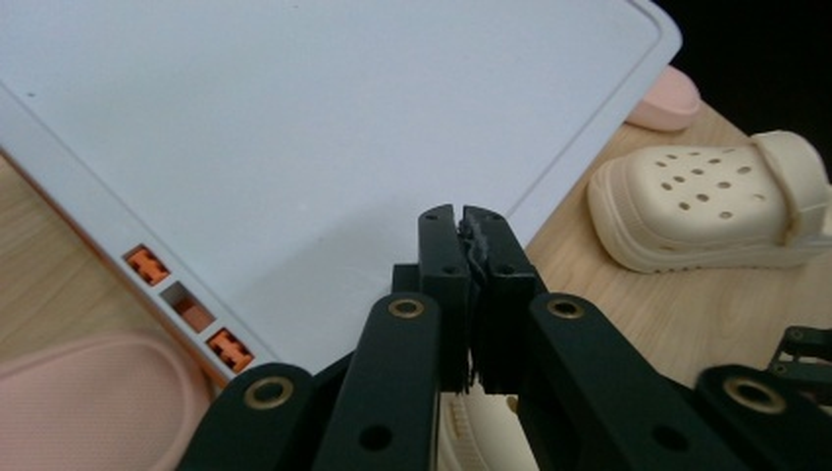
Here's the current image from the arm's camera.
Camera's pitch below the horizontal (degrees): 59
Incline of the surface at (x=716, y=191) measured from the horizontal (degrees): 13
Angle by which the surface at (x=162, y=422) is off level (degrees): 4
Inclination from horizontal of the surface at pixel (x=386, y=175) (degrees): 1
